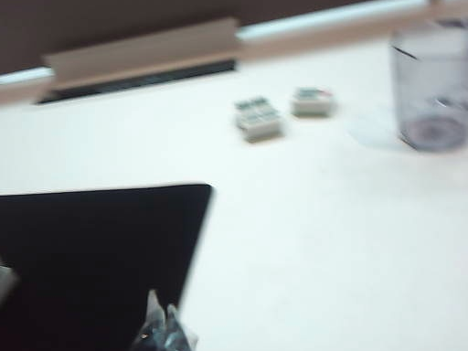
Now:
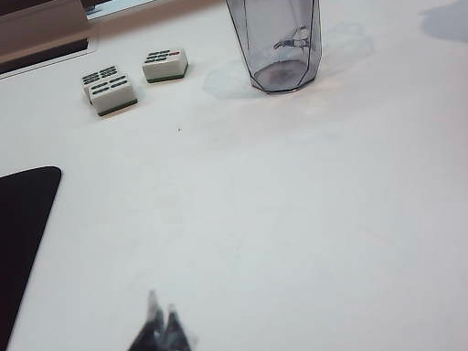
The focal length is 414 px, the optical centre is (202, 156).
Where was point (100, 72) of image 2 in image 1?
[250, 101]
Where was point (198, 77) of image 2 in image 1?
[344, 118]
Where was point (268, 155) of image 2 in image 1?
[412, 216]
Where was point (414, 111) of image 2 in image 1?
out of view
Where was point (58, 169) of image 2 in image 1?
[210, 186]
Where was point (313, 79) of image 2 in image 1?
[463, 140]
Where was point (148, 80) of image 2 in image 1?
[294, 114]
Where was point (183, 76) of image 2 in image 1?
[328, 115]
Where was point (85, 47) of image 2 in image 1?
[232, 68]
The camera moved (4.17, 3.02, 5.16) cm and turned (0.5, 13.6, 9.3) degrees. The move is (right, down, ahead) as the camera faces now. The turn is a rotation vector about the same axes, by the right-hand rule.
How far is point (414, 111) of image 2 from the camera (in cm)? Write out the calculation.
In image 1: out of view, so can't triangulate
Depth by eye ≈ 31.6 cm
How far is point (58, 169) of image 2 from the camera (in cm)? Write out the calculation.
In image 1: (210, 186)
Lens distortion: small
Without the rotation = (210, 186) rotated by (-0.5, -13.6, -9.3) degrees = (116, 197)
Disparity in x = 116 - 58 = 58 px
Pixels from centre = 116 - 202 = -86 px
Depth = (focal length · move right - pixels from centre · move ahead) / disparity = (414 · 4.17 - (-86) · 5.16) / 58 = (1726.38 - (-443.76)) / 58 = 2170.14 / 58 = 37.4 cm
